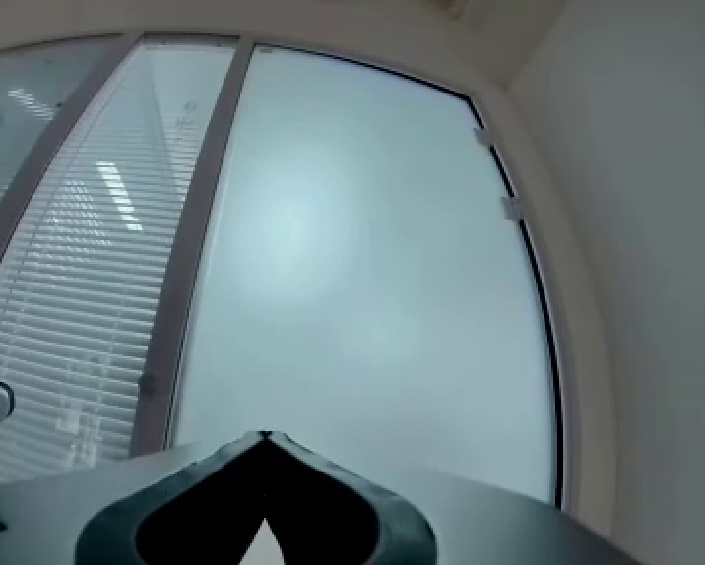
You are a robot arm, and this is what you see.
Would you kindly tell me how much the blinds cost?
I'm sorry, but I can't tell the price of the blinds from the photo.
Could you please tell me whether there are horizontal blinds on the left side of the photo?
Yes, there are horizontal blinds on the left side.
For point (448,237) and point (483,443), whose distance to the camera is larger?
That's point (448,237).
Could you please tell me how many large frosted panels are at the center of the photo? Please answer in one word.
One
